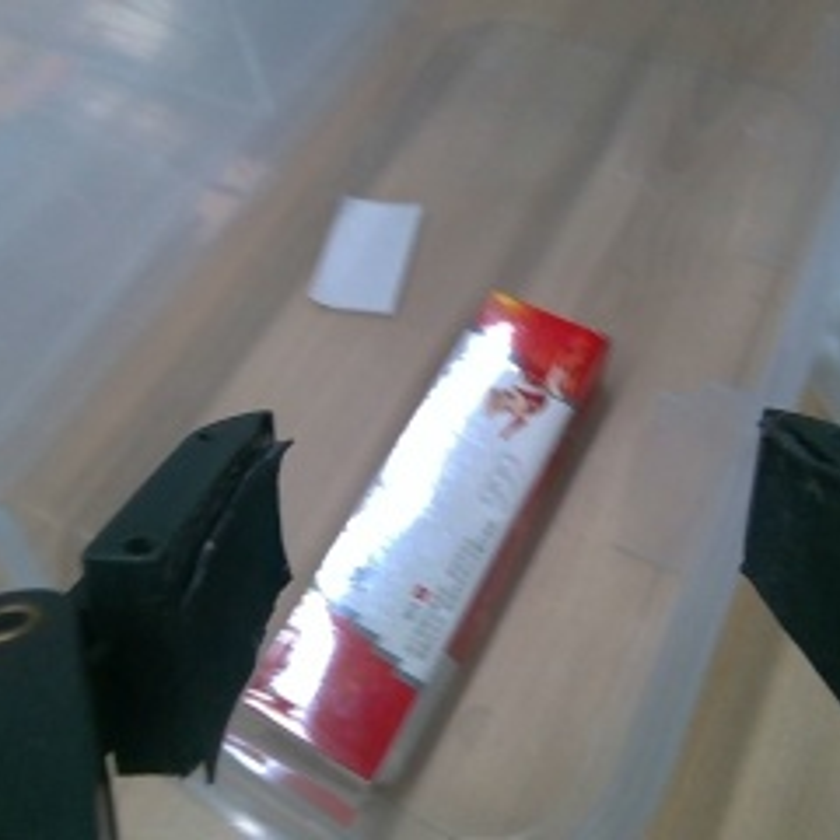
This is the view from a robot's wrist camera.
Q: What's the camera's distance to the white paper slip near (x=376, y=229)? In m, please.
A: ~0.300 m
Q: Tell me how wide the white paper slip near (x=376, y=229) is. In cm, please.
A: ~3.2 cm
